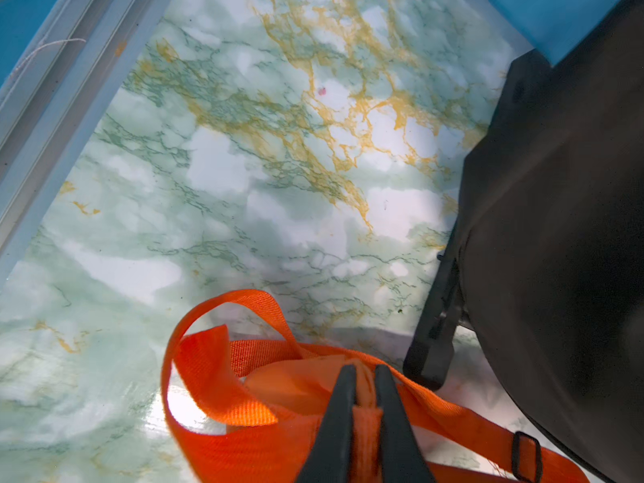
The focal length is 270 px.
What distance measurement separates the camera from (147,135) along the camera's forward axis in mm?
193

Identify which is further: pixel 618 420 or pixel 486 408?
pixel 486 408

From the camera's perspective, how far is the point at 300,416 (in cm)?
7.4

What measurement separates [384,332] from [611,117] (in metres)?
0.201

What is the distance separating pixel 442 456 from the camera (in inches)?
10.12

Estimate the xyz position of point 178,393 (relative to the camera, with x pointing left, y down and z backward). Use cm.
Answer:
(9.7, 9.7, -20.9)

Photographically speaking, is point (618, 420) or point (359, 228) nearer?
point (618, 420)

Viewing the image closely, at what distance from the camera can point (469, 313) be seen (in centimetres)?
21.4

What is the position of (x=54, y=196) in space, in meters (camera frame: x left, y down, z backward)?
(0.160, -0.026, -0.188)

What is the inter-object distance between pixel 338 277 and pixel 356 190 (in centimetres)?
7.0

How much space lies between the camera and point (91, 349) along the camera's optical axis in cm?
19.9

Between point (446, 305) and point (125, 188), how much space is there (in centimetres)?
25.1

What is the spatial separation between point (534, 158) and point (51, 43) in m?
0.319

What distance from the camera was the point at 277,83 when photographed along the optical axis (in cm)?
20.3

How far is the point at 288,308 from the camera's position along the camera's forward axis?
8.67 inches

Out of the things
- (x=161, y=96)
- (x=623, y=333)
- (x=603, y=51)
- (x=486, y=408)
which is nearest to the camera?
(x=603, y=51)

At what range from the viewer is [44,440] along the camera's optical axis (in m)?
0.199
